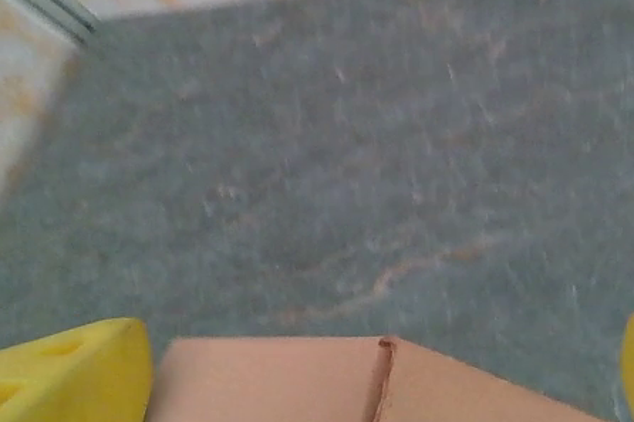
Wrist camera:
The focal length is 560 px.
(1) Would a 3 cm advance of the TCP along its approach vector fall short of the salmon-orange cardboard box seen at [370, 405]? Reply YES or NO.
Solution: NO.
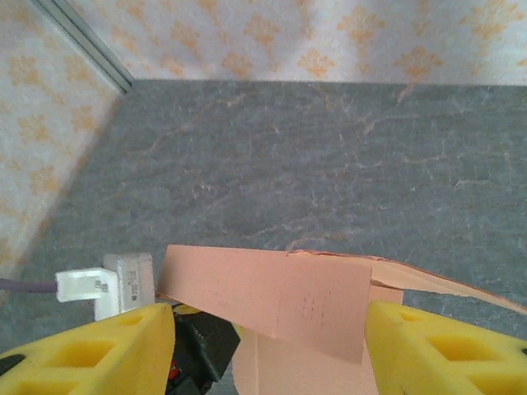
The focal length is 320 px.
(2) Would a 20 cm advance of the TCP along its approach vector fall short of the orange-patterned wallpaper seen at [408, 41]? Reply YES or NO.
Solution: YES.
